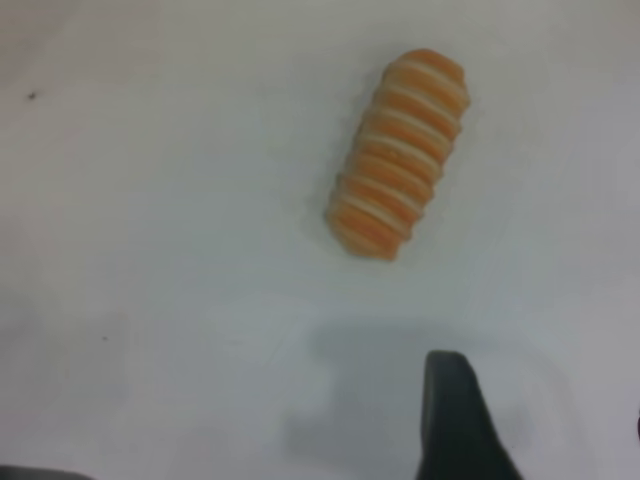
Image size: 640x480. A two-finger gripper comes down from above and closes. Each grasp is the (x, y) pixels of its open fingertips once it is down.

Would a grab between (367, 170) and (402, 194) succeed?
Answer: No

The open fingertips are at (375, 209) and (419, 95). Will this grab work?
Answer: No

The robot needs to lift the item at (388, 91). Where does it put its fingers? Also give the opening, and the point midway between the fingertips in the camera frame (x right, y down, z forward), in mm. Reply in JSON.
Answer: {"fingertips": [[339, 133], [453, 183]], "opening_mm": 84, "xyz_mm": [55, -58, 411]}

